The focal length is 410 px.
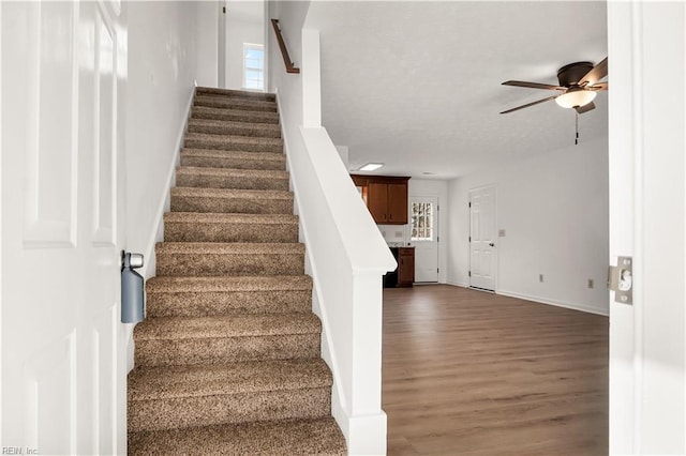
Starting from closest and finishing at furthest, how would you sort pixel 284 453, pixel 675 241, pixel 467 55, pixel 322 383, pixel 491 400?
pixel 675 241 → pixel 284 453 → pixel 322 383 → pixel 491 400 → pixel 467 55

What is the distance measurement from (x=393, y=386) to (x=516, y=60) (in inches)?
104

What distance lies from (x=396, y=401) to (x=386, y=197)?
6.46m

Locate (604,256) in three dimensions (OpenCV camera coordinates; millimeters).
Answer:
(3452, 376, 5449)

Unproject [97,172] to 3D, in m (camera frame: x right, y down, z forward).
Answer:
(-0.53, -0.12, 0.88)

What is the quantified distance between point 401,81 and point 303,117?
1394mm

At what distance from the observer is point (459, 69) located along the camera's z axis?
11.2 feet

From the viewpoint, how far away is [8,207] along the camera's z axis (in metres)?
0.52

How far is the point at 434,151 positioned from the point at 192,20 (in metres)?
3.91

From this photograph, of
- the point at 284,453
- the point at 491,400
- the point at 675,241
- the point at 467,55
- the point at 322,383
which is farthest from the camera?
the point at 467,55

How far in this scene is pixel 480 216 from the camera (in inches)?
328

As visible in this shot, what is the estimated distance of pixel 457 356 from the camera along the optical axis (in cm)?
353

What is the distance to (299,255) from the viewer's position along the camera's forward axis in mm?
2602

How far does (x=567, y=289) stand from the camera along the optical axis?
20.2 ft

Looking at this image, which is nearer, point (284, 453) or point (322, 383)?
point (284, 453)

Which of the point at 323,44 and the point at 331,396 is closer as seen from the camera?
the point at 331,396

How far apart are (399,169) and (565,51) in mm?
5151

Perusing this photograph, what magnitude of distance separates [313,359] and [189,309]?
2.37ft

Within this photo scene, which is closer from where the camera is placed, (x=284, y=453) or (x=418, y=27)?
(x=284, y=453)

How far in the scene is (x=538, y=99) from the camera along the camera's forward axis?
4141mm

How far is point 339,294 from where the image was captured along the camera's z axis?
1859mm

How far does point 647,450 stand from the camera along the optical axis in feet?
1.94

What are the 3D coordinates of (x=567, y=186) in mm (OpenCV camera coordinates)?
(3366, -619, 6176)
